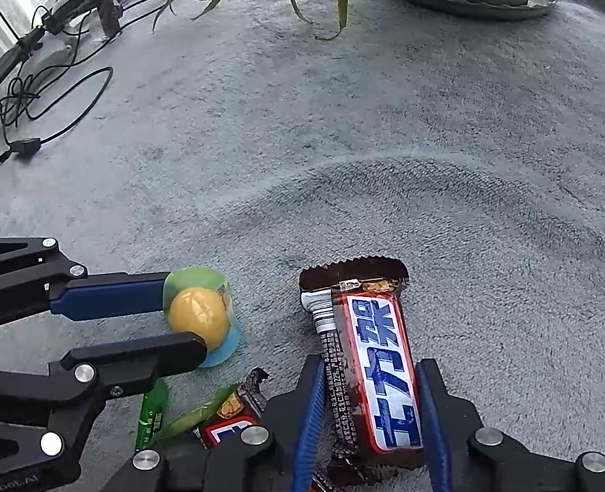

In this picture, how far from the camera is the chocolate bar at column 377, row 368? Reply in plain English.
Maybe 10.4 cm.
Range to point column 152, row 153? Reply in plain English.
Point column 152, row 153 sits about 21.7 cm away.
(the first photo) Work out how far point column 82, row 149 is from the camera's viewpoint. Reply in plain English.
Looks like 25.6 cm.
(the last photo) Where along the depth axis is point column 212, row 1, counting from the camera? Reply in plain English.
Somewhere near 31.8 cm.
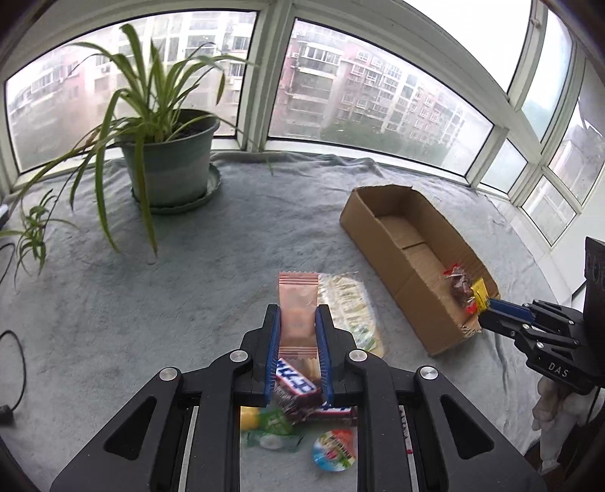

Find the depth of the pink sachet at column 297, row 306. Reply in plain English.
Roughly 12.1 cm.
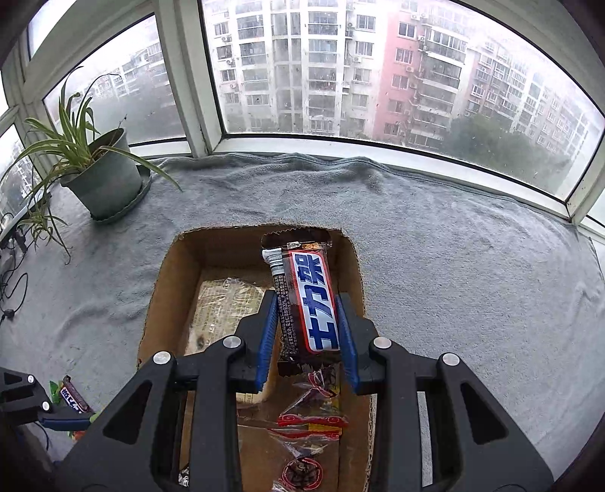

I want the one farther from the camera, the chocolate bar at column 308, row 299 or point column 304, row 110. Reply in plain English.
My answer is point column 304, row 110.
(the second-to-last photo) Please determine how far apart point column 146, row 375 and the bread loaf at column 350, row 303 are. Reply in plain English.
About 21.3 cm.
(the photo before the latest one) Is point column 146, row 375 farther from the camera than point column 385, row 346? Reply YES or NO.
NO
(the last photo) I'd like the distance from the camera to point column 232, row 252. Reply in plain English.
Somewhere near 22.7 cm.
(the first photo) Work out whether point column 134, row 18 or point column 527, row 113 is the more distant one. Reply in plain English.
Point column 134, row 18 is further.
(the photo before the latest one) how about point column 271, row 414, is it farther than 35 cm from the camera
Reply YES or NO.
NO
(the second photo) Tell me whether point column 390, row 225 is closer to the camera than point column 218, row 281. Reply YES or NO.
NO
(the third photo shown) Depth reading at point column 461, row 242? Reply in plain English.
Approximately 26.7 cm.
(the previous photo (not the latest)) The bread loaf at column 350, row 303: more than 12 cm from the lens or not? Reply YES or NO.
YES
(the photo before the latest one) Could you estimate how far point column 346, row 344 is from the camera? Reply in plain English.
Approximately 8.7 cm.
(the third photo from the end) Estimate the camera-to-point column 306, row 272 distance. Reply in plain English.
Roughly 13.5 cm from the viewpoint.
